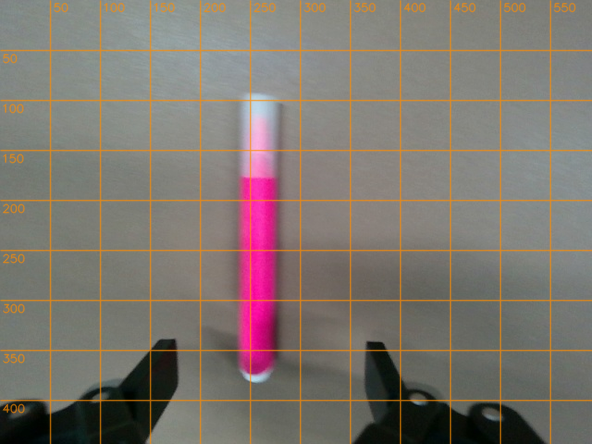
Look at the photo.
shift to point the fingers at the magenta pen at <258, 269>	left: 7 mm / up: 39 mm
